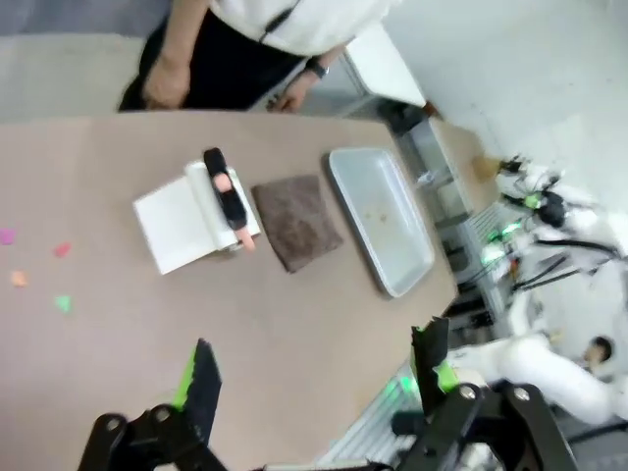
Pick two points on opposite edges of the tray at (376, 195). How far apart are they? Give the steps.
Actual size ≈ 36.9 cm
Opposite edges: (354, 148), (416, 283)
Apparent size = √((416 − 354)² + (283 − 148)²) = 149 px
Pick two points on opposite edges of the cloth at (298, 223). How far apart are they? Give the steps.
Actual size ≈ 15.2 cm
Opposite edges: (281, 181), (313, 259)
Apparent size = √((313 − 281)² + (259 − 181)²) = 84 px
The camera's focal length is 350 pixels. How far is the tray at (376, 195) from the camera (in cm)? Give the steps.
Depth = focal length × actual size ÷ apparent size = 350 × 36.9 ÷ 149 = 86.7 cm
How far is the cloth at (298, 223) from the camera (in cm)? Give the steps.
Depth = focal length × actual size ÷ apparent size = 350 × 15.2 ÷ 84 = 63.3 cm
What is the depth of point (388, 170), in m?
0.971
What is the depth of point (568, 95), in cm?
283.7
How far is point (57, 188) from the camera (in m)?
0.344
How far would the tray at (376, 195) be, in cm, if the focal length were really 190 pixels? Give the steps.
Depth = focal length × actual size ÷ apparent size = 190 × 36.9 ÷ 149 = 47.1 cm
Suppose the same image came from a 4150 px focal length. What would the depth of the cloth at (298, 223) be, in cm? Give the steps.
Depth = focal length × actual size ÷ apparent size = 4150 × 15.2 ÷ 84 = 751.0 cm
